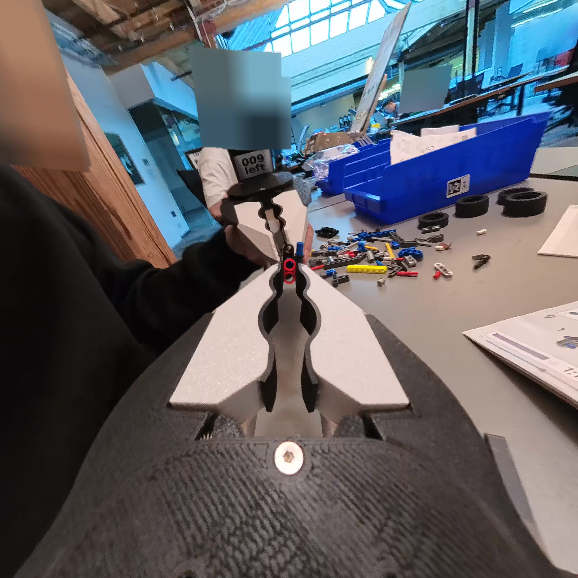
How much extra depth does the spot at pixel [390, 264] have over the spot at pixel [518, 469]? Use centimeters. Just the number. 20.9
Estimate the distance from the camera to the spot at pixel [391, 157]. Use centimeters. Just the number. 56.2
Is the spot at pixel [256, 237] at less than 30 cm from the camera? Reply YES or NO. YES
How much farther off is the spot at pixel [355, 178] than the spot at pixel [350, 344]? Use centimeters. Just the number. 51.2
In this picture, how far from the camera is the spot at pixel [85, 271]? Use centimeters. Just the number. 25.9
How far is the spot at pixel [350, 344] away from the spot at pixel [390, 264]? Use centimeters. Just the number. 28.5
distance from the spot at pixel [518, 469] to the spot at pixel [355, 178]? Use centimeters. Just the number. 59.5
